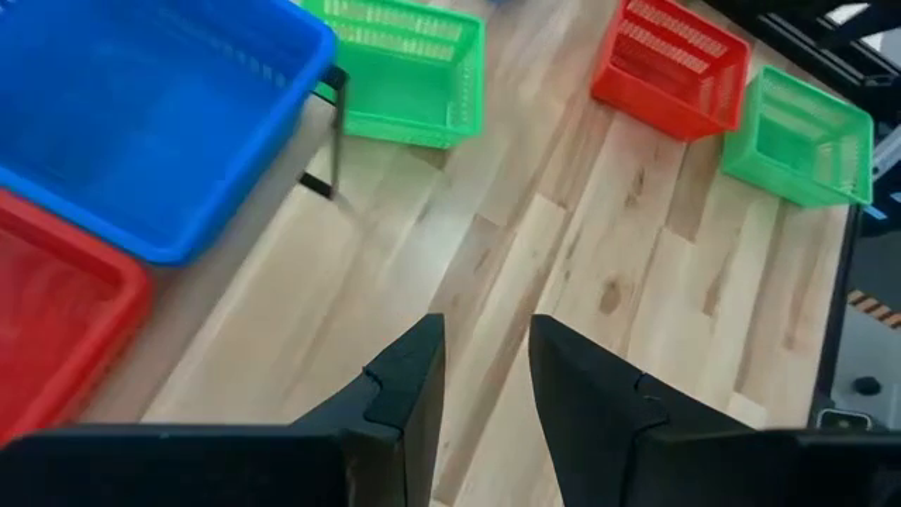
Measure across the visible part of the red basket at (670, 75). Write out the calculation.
Actual size ≈ 15.7 cm
Opposite edges: (605, 36), (740, 102)
Apparent size = √((740 - 605)² + (102 - 36)²) = 150 px
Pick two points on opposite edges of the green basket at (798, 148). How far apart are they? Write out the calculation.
Actual size ≈ 12.3 cm
Opposite edges: (786, 197), (830, 95)
Apparent size = √((830 - 786)² + (197 - 95)²) = 111 px
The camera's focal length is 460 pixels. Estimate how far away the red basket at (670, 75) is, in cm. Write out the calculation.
Distance = focal length · actual size / apparent size = 460 · 15.7 / 150 = 48.1 cm
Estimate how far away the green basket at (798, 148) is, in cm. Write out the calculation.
Distance = focal length · actual size / apparent size = 460 · 12.3 / 111 = 51.0 cm
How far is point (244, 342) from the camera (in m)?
0.343
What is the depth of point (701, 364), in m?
0.448
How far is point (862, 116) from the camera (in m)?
0.510
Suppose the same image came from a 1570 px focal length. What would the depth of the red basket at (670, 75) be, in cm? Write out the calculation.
Distance = focal length · actual size / apparent size = 1570 · 15.7 / 150 = 164.3 cm
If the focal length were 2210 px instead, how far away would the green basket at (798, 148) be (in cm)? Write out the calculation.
Distance = focal length · actual size / apparent size = 2210 · 12.3 / 111 = 244.9 cm
